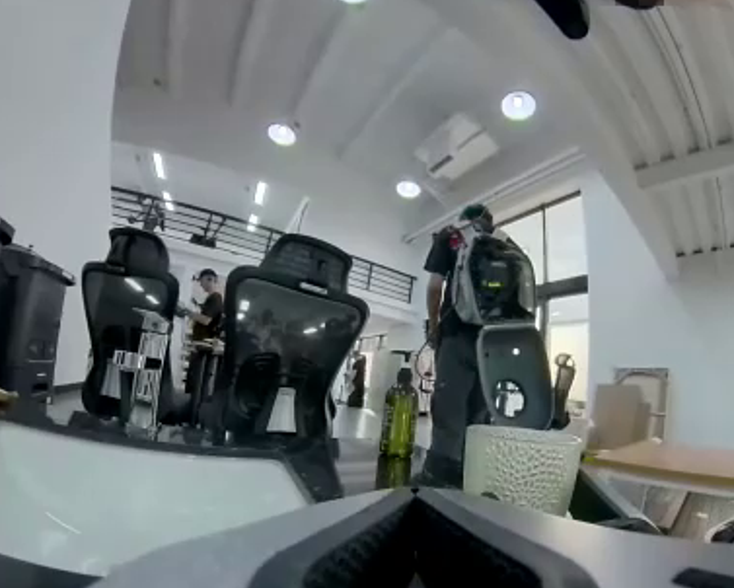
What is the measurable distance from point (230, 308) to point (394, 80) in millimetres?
5047

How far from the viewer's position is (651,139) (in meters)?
1.635

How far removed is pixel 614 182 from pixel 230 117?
20.148ft

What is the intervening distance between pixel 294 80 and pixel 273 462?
5982mm

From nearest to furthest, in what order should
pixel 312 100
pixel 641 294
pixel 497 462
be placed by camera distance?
pixel 497 462
pixel 641 294
pixel 312 100

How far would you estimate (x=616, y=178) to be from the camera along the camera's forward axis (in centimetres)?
197.1

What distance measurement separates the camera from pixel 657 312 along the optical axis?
2.964 m

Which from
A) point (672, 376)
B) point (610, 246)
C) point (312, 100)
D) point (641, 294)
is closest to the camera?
point (672, 376)

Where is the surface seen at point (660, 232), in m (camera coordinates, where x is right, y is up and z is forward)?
(3.123, 0.826, 2.296)

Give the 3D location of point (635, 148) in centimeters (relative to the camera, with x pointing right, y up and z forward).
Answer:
(218.9, 135.9, 182.3)

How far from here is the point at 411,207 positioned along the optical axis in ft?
22.712

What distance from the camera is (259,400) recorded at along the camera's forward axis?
0.998 metres

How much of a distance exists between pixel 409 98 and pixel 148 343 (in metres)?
5.582

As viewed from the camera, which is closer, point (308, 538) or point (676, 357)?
point (308, 538)

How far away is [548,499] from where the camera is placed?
12.5 centimetres

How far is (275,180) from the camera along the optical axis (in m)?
5.964

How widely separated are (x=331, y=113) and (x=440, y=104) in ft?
6.553

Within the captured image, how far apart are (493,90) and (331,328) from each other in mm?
4985

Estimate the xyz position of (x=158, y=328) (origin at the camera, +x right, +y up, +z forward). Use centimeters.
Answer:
(-32.1, -4.2, 41.4)

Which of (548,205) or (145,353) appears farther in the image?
(548,205)

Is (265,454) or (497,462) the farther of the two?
(265,454)

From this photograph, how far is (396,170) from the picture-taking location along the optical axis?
6305mm

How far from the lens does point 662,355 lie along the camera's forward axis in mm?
2736
